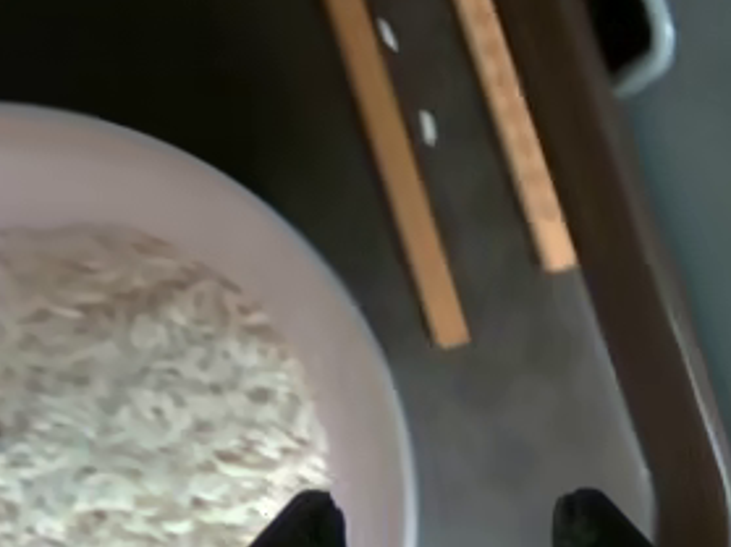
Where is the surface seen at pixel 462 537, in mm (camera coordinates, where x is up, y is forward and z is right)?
(-55, 179, 21)

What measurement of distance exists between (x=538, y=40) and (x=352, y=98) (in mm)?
41

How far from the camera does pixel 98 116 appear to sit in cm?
16.5

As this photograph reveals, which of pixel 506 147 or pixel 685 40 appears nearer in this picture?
pixel 685 40

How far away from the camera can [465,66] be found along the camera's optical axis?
177 millimetres

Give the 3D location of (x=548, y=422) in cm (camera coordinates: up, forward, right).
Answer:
(-3.2, 18.3, 4.0)

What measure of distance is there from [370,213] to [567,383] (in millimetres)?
57

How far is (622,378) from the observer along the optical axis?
0.184 metres

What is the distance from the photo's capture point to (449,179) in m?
0.178

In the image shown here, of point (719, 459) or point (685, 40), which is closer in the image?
point (685, 40)

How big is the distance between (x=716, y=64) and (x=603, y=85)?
28 mm

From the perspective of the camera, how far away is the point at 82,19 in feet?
0.538

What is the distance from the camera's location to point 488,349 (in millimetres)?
180

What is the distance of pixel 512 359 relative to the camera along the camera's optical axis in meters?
0.181

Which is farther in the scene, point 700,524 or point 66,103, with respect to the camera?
point 700,524

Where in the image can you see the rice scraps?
(40, 414)

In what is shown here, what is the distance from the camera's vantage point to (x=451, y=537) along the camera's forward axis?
17.9 cm

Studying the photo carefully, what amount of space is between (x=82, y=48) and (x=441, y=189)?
0.075m

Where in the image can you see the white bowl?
[357,414]
